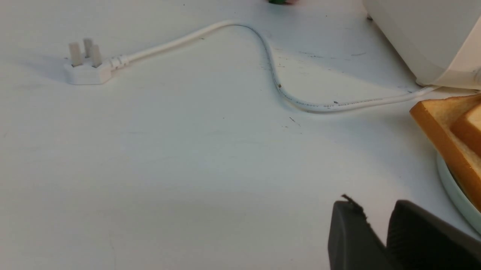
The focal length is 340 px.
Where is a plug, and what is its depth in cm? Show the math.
Pixel: (89, 69)
Edge pixels: (96, 44), (96, 84)
Size in the image = 84 - 44 = 40 px
Physical size: about 3.4 cm
Depth = focal length * physical size / size in the image = 340 * 3.4 / 40 = 28.9 cm
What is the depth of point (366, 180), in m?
0.28
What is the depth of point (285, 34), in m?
0.44
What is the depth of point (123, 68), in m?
0.32
